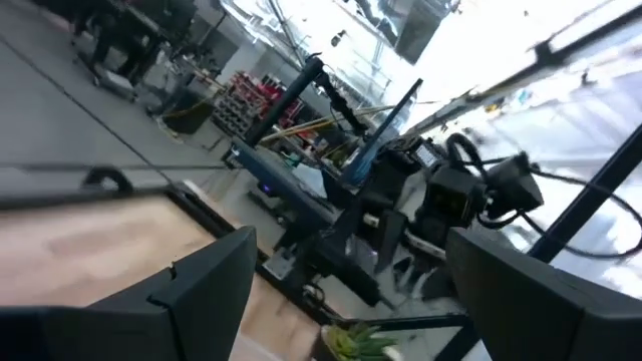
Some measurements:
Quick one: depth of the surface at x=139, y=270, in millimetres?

520 millimetres

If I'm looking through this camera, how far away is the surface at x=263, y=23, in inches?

181.1 inches

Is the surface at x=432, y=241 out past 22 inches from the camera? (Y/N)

N

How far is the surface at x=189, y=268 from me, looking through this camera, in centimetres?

7.4 centimetres

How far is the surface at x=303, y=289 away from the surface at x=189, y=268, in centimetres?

82.7 centimetres

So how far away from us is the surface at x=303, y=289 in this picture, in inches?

33.8 inches

